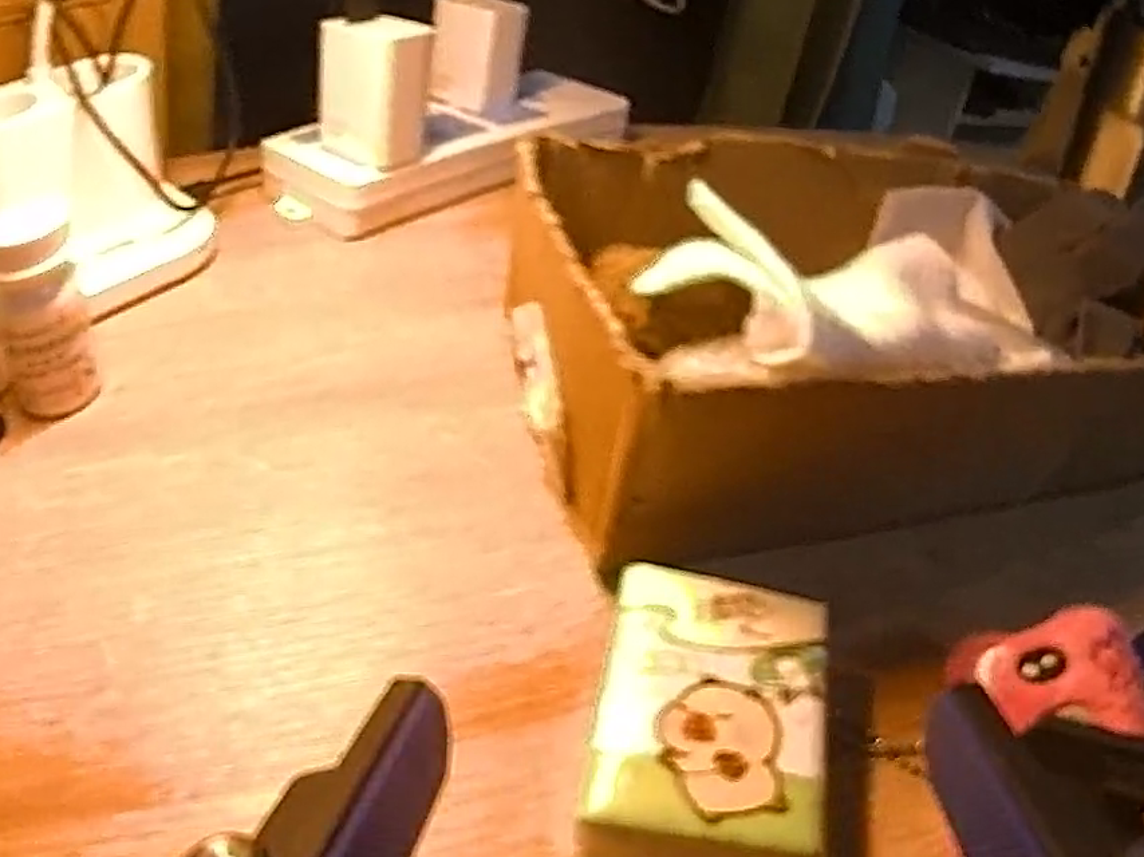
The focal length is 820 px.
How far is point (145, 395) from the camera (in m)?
0.215
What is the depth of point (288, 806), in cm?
8.1
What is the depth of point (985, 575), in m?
0.232
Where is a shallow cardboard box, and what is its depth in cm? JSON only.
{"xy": [674, 477], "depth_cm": 17.7}
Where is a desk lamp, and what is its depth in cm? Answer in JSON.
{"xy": [27, 133], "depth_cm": 20.3}
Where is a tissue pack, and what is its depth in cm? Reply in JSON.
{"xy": [703, 785], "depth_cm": 14.0}
